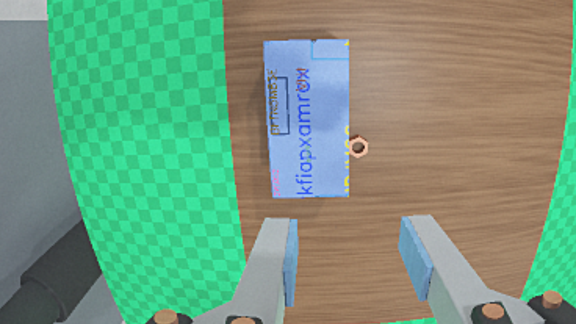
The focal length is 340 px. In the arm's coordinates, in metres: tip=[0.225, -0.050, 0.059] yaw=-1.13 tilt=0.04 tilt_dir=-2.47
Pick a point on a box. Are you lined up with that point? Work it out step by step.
Box: pixel (307, 116)
Going straight down, the gripper lands at: (330, 134)
Error right in the picture ≈ -0.015 m
Error up in the picture ≈ 0.011 m
Picture right, in the arm's axes = (cos(yaw), sin(yaw)) = (cos(-1.13), sin(-1.13)) = (0.427, -0.904)
Picture up, in the arm's axes = (-sin(yaw), cos(yaw)) = (0.904, 0.427)
Move = error right × picture right + error up × picture up = -0.015 × (0.427, -0.904) + 0.011 × (0.904, 0.427) = (0.004, 0.018) m
New position = tip + move = (0.225, -0.050) + (0.004, 0.018) = (0.229, -0.032) m
Length of the move = √(0.004² + 0.018²) = 0.018 m
Lined up (within 0.02 m)? 0.018 < 0.02, so yes
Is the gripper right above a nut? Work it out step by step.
Nut: pixel (362, 151)
Going straight down, the gripper lands at: (330, 134)
Error right in the picture ≈ 0.030 m
Error up in the picture ≈ -0.031 m
Picture right, in the arm's axes = (cos(yaw), sin(yaw)) = (cos(-1.13), sin(-1.13)) = (0.427, -0.904)
Picture up, in the arm's axes = (-sin(yaw), cos(yaw)) = (0.904, 0.427)
Move = error right × picture right + error up × picture up = 0.030 × (0.427, -0.904) + (-0.031) × (0.904, 0.427) = (-0.015, -0.040) m
New position = tip + move = (0.225, -0.050) + (-0.015, -0.040) = (0.210, -0.090) m
Length of the move = √((-0.015)² + (-0.040)²) = 0.043 m
Lined up (within 0.02 m)? 0.043 ≥ 0.02, so no
